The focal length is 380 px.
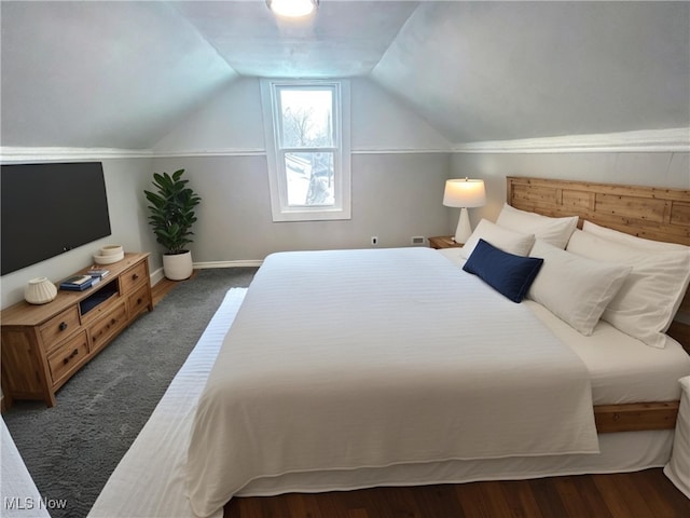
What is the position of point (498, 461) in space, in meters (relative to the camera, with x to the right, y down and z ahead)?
(0.68, 0.90, 1.67)

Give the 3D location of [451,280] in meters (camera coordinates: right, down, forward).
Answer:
(0.72, 0.14, 2.54)

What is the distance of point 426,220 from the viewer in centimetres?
505

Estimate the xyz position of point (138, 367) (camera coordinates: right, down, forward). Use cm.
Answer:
(-144, 76, 263)

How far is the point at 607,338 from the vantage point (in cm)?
179

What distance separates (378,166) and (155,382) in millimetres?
3522

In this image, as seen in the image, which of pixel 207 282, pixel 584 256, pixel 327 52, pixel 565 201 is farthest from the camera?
pixel 207 282

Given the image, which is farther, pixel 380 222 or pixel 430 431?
pixel 380 222

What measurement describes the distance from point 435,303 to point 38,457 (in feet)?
7.15

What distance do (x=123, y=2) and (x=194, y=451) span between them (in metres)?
2.29

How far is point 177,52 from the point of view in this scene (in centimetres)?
285

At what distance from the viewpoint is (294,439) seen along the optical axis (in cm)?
152

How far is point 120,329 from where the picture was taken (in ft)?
9.99

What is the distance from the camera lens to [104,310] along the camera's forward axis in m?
2.81

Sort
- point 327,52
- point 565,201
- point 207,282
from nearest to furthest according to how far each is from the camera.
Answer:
point 565,201 → point 327,52 → point 207,282

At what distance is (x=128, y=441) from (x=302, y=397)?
3.70ft

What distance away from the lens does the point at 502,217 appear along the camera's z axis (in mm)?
3172

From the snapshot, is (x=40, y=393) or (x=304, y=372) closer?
(x=304, y=372)

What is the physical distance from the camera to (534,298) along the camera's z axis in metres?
2.22

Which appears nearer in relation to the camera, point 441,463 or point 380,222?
point 441,463

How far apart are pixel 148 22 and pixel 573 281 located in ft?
9.46

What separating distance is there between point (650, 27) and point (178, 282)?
4.42 m

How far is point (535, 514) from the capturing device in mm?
1529
